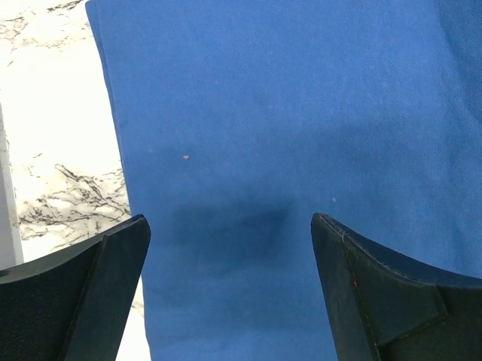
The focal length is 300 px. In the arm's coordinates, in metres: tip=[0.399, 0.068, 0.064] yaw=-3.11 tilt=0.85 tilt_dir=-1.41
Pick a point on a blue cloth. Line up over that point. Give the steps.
Blue cloth: pixel (265, 113)
Spot straight below the gripper: (241, 210)
Error right in the picture ≈ 0.016 m
Error up in the picture ≈ 0.063 m
Picture right, in the arm's axes = (cos(yaw), sin(yaw)) = (cos(-3.11), sin(-3.11)) = (-1.000, -0.032)
Picture up, in the arm's axes = (-sin(yaw), cos(yaw)) = (0.032, -1.000)
Move = error right * picture right + error up * picture up = 0.016 * (-1.000, -0.032) + 0.063 * (0.032, -1.000) = (-0.014, -0.064) m
New position = tip + move = (0.399, 0.068) + (-0.014, -0.064) = (0.385, 0.004) m
Distance to move = sqrt((-0.014)^2 + (-0.064)^2) = 0.066 m
Lined up already (within 0.02 m)? 0.066 >= 0.02, so no
